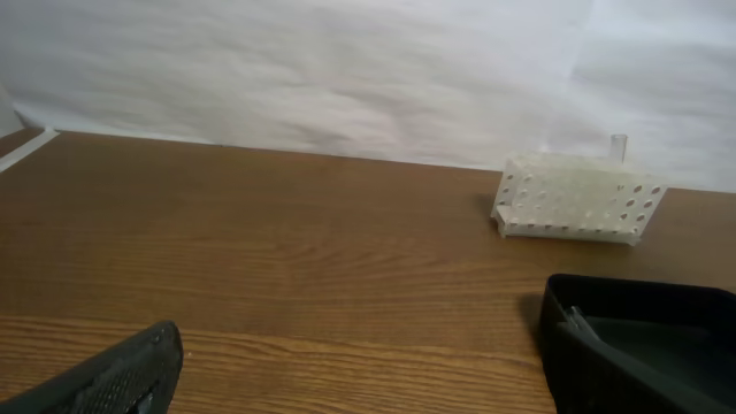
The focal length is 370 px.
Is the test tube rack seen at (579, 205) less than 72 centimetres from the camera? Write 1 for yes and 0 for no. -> 1
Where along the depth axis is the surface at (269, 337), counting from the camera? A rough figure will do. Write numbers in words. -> thirty centimetres
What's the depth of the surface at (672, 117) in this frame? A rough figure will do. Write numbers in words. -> fifty-eight centimetres
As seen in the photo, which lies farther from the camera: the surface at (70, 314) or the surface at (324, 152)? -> the surface at (324, 152)
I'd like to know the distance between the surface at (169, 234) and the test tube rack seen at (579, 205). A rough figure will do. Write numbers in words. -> forty-eight centimetres
